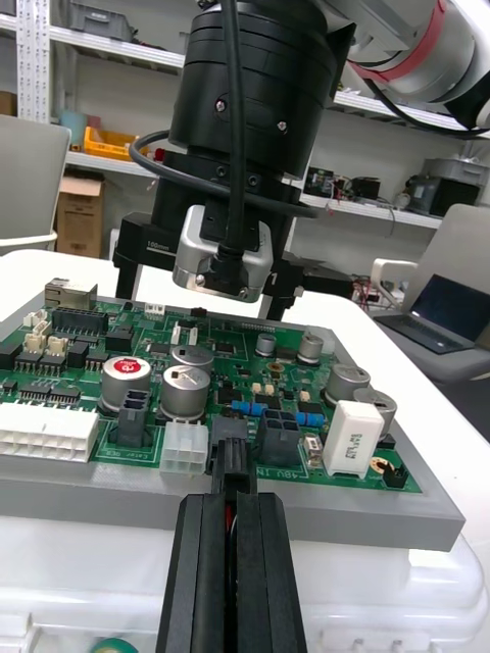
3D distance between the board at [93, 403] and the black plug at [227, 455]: 6.6 cm
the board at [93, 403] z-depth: 15.7 cm
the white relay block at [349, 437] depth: 12.7 cm
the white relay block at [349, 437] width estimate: 1.6 cm
